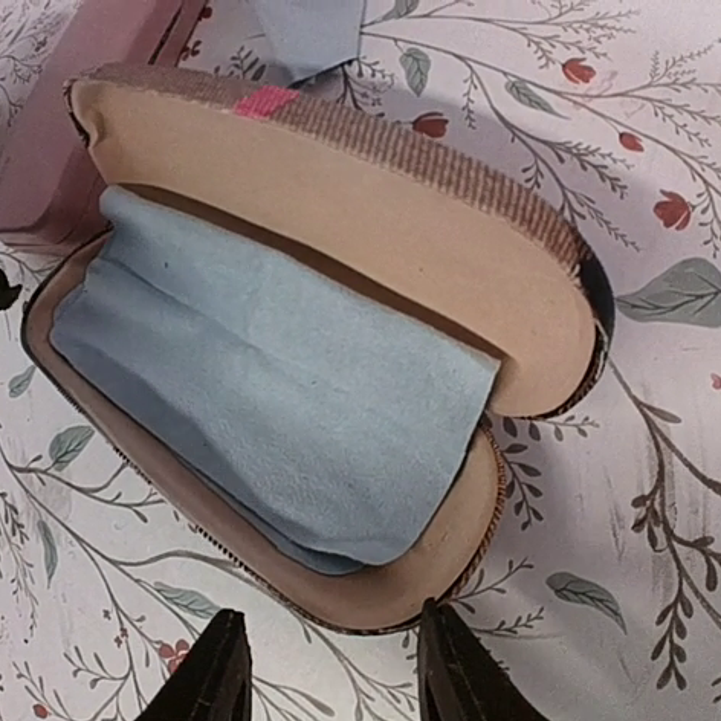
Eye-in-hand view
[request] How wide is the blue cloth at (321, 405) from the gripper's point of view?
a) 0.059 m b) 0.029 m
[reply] a) 0.059 m
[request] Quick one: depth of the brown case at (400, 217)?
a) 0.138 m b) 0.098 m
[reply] b) 0.098 m
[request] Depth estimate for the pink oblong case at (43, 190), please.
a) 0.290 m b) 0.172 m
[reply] b) 0.172 m
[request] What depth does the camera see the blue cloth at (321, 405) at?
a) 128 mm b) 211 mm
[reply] a) 128 mm
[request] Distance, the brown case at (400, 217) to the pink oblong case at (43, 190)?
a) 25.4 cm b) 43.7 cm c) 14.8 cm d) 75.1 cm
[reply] c) 14.8 cm
